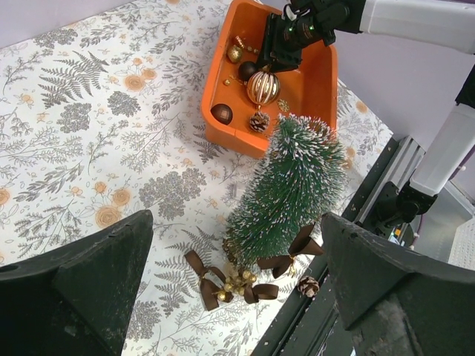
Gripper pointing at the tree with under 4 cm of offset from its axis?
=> No.
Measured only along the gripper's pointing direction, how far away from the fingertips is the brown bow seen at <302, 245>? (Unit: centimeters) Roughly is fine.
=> 7 cm.
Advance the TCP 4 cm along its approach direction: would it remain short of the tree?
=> Yes.
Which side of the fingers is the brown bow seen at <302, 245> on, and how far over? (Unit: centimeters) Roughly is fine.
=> 7 cm to the right.
